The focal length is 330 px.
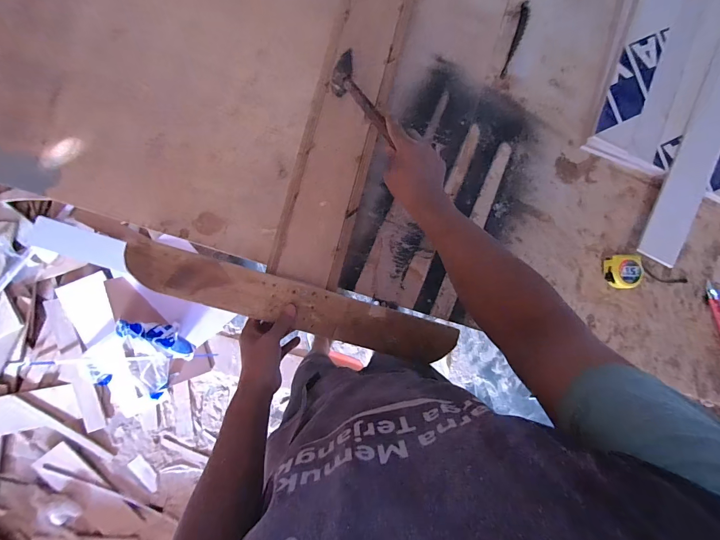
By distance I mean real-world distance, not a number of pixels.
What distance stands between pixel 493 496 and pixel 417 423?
11.5 cm

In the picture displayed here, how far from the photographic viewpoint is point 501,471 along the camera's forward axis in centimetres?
21.5

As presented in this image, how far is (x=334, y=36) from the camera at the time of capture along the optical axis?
1.904 ft

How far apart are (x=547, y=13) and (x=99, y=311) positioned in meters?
1.630

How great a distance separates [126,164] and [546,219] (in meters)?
0.784

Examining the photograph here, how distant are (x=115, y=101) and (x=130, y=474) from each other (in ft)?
4.642

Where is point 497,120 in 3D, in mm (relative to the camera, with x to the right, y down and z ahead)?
(268, -292, 649)

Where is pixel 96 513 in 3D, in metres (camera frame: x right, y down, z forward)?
(-1.043, 0.962, 1.313)

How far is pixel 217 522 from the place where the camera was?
392mm

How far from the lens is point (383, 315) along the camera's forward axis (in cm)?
56.8

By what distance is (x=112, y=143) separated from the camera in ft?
1.838

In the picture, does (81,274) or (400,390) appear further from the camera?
(81,274)

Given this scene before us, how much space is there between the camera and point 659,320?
2.306 feet

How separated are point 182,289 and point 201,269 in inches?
1.70

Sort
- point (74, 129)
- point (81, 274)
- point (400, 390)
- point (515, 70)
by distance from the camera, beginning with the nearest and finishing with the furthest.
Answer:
point (400, 390) → point (74, 129) → point (515, 70) → point (81, 274)

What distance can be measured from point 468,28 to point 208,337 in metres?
1.285

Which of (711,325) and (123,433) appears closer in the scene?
(711,325)

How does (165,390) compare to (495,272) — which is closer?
(495,272)

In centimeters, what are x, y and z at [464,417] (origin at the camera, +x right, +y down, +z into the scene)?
(9.2, 12.9, 29.0)

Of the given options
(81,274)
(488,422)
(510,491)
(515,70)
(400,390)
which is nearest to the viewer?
(510,491)

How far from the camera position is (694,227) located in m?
0.691

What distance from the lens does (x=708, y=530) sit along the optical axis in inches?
6.25

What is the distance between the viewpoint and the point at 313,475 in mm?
283
